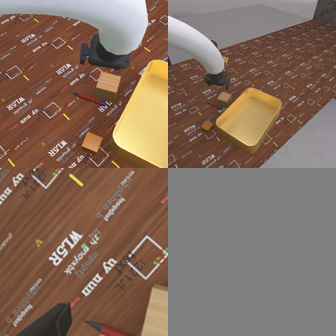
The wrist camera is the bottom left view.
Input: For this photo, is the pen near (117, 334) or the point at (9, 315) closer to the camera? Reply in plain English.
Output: Of the pen near (117, 334) and the point at (9, 315), the shallower in depth is the pen near (117, 334).
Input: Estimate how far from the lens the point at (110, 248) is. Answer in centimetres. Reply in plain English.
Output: The point at (110, 248) sits 20.9 cm from the camera.
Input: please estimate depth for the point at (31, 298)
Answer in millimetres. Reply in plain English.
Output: The point at (31, 298) is at a depth of 238 mm.
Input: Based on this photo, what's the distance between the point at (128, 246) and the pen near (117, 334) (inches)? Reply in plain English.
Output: Going straight from the point at (128, 246) to the pen near (117, 334) covers 3.4 in.
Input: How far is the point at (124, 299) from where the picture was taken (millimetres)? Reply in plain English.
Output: The camera sees the point at (124, 299) at a depth of 197 mm.
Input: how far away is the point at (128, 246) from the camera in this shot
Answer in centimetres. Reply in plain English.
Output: The point at (128, 246) lies at roughly 20.1 cm from the camera.
